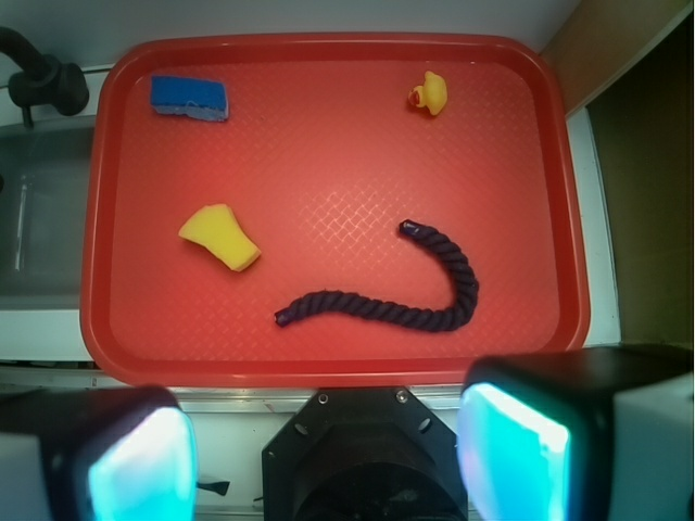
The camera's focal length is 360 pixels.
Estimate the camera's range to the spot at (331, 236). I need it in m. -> 0.293 metres
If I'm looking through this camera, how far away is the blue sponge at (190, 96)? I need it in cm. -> 29.6 centimetres
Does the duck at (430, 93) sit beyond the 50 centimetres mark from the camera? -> no
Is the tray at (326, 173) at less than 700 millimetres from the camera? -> yes
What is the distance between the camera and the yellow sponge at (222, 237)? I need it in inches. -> 10.5 inches
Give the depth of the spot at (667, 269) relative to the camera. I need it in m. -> 0.249 metres
